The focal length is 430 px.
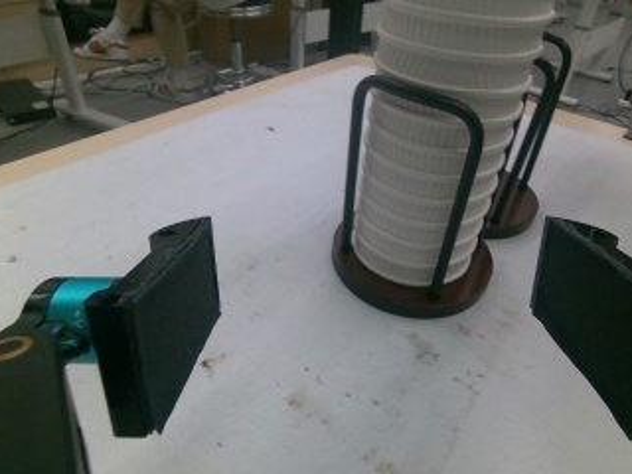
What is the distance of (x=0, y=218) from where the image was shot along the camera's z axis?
1.024 ft

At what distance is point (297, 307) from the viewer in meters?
0.258

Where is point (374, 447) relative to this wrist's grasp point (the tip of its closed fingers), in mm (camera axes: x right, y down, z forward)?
(11, 88, 80)

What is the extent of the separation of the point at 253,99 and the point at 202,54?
2.414m

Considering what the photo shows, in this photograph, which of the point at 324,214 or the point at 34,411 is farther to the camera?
the point at 324,214

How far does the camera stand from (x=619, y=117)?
2.298 meters

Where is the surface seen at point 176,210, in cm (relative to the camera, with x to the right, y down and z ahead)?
(-10.5, -2.0, 33.0)

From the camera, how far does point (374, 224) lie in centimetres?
24.9

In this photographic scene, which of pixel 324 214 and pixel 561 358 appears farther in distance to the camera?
pixel 324 214

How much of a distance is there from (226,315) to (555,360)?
0.189 metres

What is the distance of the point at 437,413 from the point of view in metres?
0.206

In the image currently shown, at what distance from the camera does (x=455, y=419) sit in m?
0.203

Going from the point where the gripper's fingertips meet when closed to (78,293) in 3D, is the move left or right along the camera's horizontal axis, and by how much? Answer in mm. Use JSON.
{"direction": "left", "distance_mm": 58}

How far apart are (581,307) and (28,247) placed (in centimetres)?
31.7

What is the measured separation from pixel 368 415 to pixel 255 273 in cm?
11.6

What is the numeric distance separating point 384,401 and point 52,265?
21.9 cm

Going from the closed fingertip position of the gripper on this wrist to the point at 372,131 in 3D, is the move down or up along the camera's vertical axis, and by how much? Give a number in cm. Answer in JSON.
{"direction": "up", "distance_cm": 6.3}

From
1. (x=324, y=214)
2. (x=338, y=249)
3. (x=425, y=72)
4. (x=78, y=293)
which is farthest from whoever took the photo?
(x=324, y=214)

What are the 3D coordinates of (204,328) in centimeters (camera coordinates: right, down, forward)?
(-2.4, 2.0, 9.6)

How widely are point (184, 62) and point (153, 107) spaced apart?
26.7cm

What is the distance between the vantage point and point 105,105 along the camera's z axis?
2.033 meters

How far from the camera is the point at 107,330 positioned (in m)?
0.069

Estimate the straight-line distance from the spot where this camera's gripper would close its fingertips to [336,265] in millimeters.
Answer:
167

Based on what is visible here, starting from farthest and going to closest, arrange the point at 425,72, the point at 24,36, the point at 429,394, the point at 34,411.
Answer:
the point at 24,36 → the point at 429,394 → the point at 425,72 → the point at 34,411

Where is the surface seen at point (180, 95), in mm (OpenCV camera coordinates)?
(-666, -699, 2151)

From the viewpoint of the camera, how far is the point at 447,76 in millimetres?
183
